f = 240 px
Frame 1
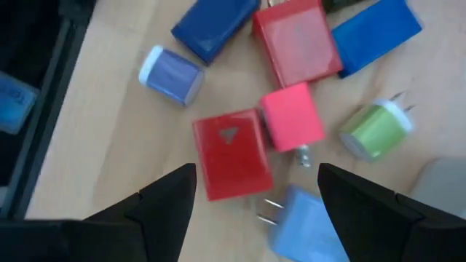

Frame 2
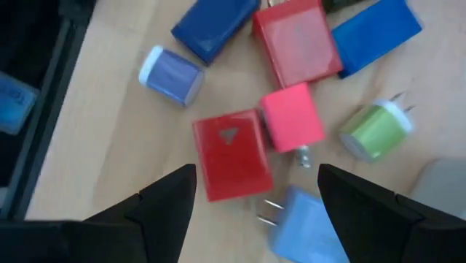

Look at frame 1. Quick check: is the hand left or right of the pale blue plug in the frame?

left

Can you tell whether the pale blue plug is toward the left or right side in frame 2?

right

